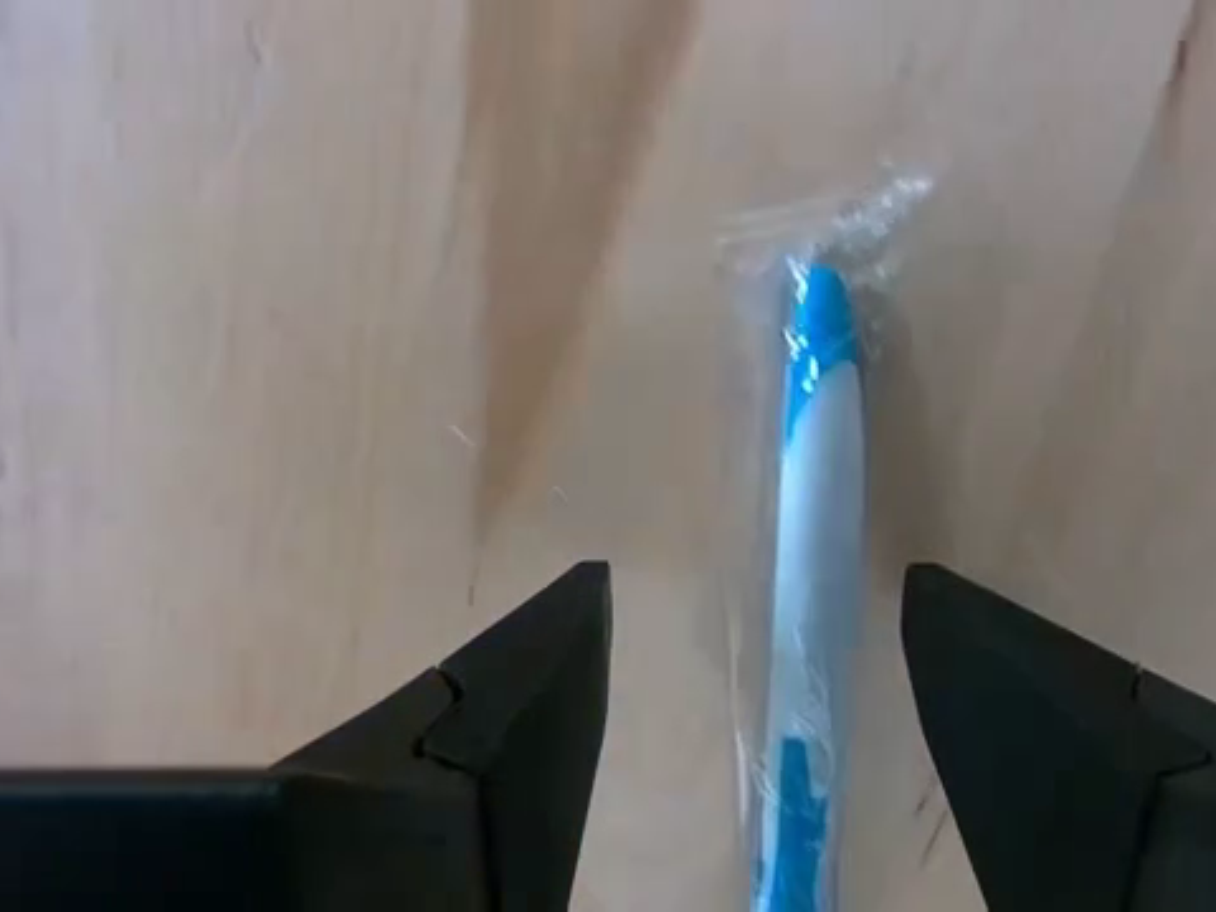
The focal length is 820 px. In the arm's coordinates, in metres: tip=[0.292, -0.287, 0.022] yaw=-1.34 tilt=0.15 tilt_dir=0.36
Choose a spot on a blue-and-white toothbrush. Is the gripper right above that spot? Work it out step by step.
Blue-and-white toothbrush: pixel (817, 507)
Going straight down, the gripper lands at: (745, 583)
Offset right in the image ~ 0.008 m
Offset up in the image ~ 0.013 m
Image right, in the arm's axes = (cos(yaw), sin(yaw)) = (cos(-1.34), sin(-1.34)) = (0.229, -0.973)
Image up, in the arm's axes = (-sin(yaw), cos(yaw)) = (0.973, 0.229)
Move = offset right * image right + offset up * image up = 0.008 * (0.229, -0.973) + 0.013 * (0.973, 0.229) = (0.014, -0.005) m
New position = tip + move = (0.292, -0.287) + (0.014, -0.005) = (0.306, -0.292) m
Distance to move = sqrt(0.014**2 + (-0.005)**2) = 0.015 m
Lined up (within 0.02 m)? 0.015 < 0.02, so yes
